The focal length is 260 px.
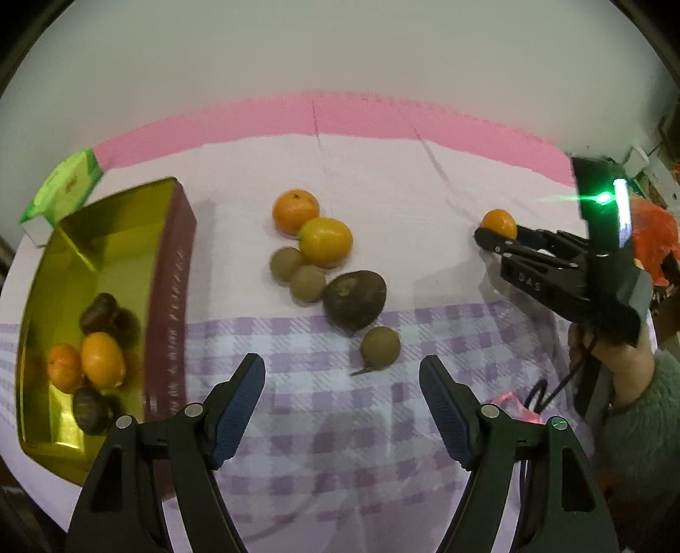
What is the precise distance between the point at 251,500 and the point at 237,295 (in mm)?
141

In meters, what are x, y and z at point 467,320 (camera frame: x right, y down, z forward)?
(0.099, 0.026, 0.187)

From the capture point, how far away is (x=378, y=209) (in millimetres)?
235

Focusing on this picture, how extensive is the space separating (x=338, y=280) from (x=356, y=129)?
0.252 metres

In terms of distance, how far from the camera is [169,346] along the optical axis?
13.2 cm

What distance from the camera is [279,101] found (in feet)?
1.110

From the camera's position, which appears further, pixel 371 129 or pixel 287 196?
pixel 371 129

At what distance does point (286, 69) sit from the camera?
30.5cm

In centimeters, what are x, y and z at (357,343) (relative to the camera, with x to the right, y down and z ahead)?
(1.1, 3.7, 17.1)

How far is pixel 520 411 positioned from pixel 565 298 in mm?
91

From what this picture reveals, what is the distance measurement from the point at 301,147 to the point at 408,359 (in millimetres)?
257

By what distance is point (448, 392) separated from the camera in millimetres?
82

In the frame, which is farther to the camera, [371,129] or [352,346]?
[371,129]

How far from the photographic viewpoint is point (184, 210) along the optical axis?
179mm

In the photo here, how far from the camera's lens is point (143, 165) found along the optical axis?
0.254m

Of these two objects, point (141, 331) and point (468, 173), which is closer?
point (141, 331)

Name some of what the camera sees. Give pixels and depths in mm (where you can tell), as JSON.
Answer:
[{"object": "gold tin", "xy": [75, 238]}, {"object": "yellow-orange fruit", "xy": [325, 242], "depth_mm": 175}, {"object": "brown longan", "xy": [380, 345], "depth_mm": 152}, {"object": "dark passion fruit", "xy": [355, 300], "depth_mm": 156}, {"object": "tangerine", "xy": [296, 212], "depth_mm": 191}]

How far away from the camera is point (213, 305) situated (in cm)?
17.4
